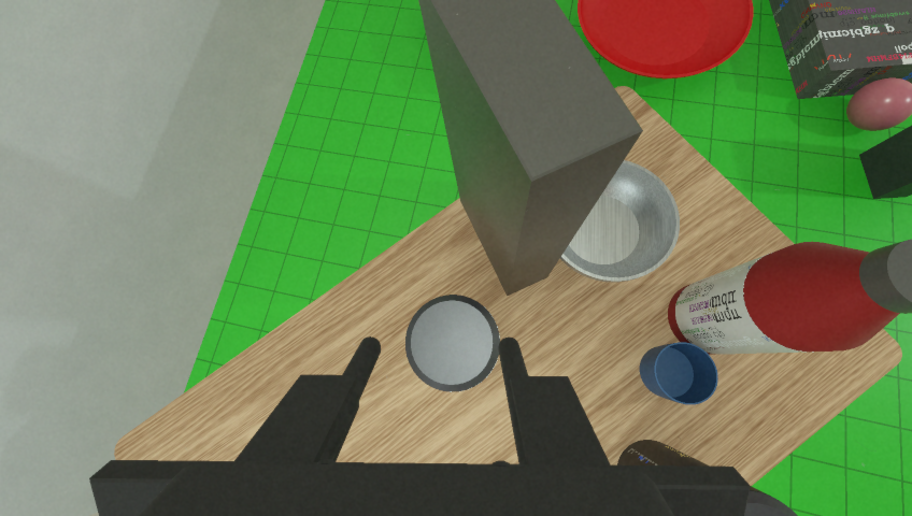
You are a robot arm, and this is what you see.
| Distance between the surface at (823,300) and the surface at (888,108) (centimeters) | 26.7 |
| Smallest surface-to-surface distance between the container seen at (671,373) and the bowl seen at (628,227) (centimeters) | 5.4 |
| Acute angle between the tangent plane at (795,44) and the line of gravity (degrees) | 0 |
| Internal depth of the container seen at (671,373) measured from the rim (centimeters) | 3.2 |
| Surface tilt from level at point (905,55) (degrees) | 0 |
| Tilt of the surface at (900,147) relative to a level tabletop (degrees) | 90 |
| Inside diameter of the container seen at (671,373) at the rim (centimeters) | 4.2 |
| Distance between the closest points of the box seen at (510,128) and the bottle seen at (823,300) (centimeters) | 10.4 |
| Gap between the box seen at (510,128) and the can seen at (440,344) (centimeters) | 3.1 |
